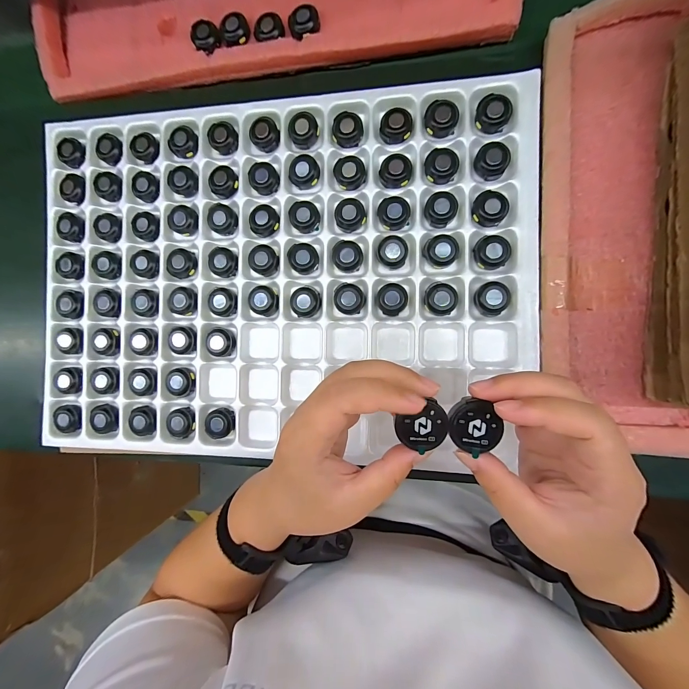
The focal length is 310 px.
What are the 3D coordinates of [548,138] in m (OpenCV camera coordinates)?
(0.176, -0.178, 0.269)

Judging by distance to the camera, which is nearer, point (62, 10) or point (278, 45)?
point (278, 45)

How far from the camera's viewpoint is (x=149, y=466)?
0.84m

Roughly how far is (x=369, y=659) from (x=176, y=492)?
2.951ft

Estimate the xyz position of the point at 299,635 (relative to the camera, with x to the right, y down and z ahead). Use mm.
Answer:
(-28, 178, 190)

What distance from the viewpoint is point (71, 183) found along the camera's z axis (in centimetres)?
34.2

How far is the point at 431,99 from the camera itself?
0.29 m

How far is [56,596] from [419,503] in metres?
0.83

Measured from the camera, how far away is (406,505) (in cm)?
33.1

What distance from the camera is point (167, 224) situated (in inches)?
13.04

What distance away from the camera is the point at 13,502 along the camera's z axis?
0.58 meters

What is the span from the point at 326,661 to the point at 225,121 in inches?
17.68

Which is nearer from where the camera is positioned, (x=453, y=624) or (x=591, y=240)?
(x=453, y=624)

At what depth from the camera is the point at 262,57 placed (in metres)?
0.31

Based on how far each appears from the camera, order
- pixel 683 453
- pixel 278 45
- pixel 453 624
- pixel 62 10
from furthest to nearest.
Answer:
1. pixel 62 10
2. pixel 278 45
3. pixel 683 453
4. pixel 453 624

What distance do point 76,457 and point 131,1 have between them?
0.81 m

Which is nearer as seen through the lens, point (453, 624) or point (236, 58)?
point (453, 624)

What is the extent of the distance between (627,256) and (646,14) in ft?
0.67

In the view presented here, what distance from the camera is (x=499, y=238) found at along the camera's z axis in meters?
0.28

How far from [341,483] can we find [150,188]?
0.35m

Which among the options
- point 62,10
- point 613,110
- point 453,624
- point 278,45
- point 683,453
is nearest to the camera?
point 453,624

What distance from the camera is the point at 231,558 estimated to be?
0.23 m

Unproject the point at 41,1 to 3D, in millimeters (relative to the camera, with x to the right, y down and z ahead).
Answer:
(-341, -386, 349)
